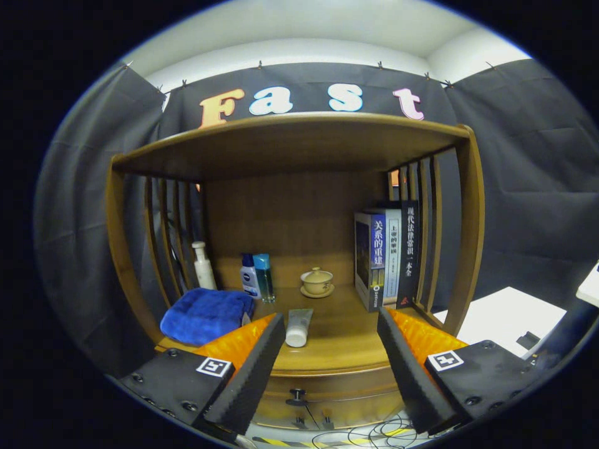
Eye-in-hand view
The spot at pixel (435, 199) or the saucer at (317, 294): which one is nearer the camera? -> the spot at pixel (435, 199)
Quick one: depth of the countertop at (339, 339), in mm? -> 318 mm
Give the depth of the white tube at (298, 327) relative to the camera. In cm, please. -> 32.5 cm
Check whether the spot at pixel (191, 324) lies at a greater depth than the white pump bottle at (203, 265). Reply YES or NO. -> NO
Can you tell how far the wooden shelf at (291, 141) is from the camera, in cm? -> 28.7 cm
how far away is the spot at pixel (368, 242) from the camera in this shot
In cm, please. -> 40.9 cm
